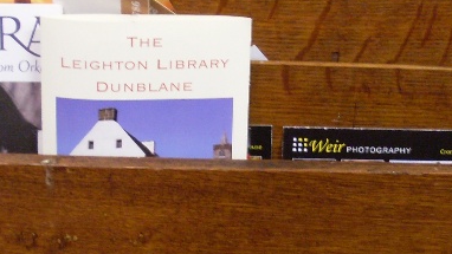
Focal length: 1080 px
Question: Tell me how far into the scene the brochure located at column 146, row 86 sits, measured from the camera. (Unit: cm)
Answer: The brochure located at column 146, row 86 sits about 51.3 centimeters away.

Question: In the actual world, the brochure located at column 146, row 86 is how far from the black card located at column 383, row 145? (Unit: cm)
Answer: roughly 12.1 centimeters

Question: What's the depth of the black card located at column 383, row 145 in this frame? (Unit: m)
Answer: About 0.537 meters from the camera.

